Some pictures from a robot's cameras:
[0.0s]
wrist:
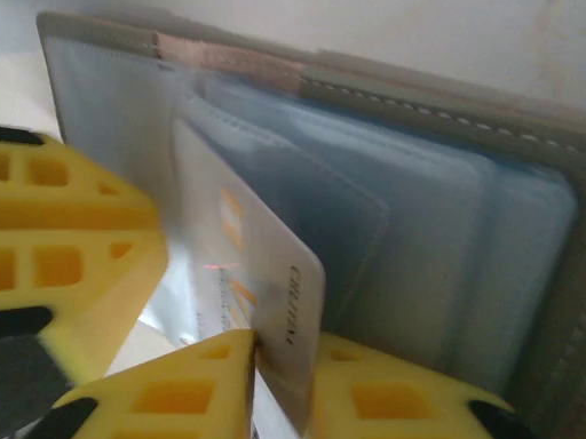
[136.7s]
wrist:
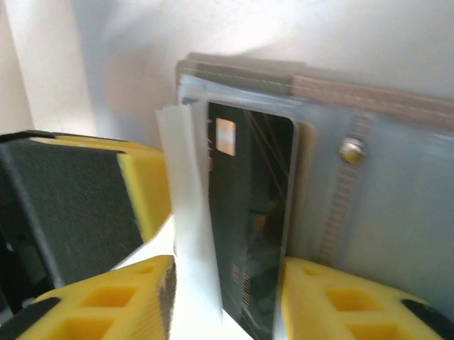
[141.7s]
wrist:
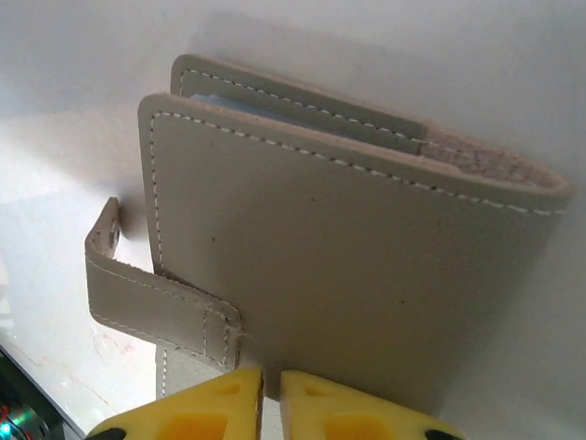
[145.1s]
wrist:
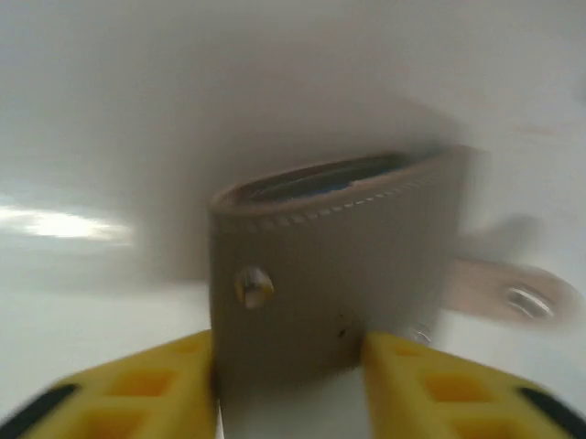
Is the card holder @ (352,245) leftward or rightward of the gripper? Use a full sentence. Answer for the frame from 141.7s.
Relative to my fingers, the card holder @ (352,245) is on my right.
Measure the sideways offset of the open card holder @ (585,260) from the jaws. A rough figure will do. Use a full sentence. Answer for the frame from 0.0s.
I need to move sideways to line up with the open card holder @ (585,260), and the move is 4 cm right.
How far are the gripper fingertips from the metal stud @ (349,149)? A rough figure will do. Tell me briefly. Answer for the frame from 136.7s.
Distance from the fingertips to the metal stud @ (349,149): 5 cm.
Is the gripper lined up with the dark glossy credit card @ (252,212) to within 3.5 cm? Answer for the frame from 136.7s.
Yep.
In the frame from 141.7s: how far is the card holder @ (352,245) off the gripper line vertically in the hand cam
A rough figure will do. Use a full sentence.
Looking through the wrist camera, the vertical separation between the gripper's forward line and the card holder @ (352,245) is 4 cm up.
